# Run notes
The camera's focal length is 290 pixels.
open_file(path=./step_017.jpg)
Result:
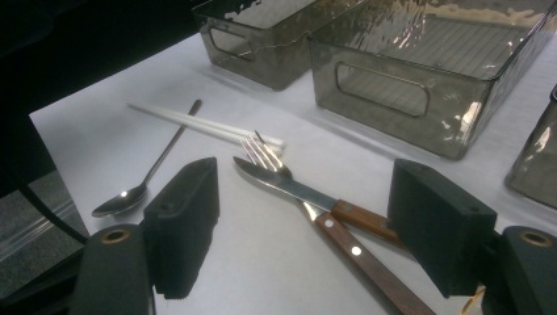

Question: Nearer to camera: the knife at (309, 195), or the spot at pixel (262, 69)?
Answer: knife at (309, 195)

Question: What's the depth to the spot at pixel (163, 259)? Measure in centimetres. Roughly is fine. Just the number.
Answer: 7

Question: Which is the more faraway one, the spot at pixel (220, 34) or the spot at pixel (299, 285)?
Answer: spot at pixel (220, 34)

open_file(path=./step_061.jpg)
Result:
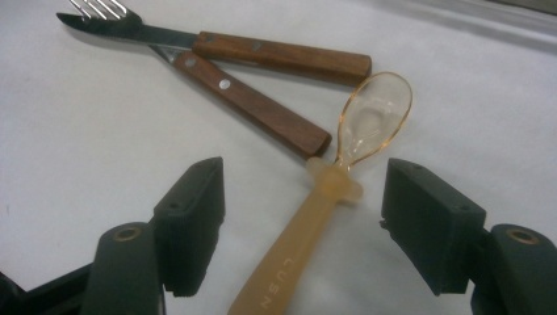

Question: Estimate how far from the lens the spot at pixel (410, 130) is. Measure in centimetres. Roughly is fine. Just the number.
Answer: 14

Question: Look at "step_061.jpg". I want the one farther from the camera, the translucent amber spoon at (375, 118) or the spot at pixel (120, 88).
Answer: spot at pixel (120, 88)

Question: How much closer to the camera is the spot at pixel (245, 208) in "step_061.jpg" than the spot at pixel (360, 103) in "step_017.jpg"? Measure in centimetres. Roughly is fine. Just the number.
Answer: 13

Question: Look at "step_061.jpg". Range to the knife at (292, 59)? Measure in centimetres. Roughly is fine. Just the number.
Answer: 15

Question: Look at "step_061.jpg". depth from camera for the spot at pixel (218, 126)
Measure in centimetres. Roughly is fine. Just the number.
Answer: 15

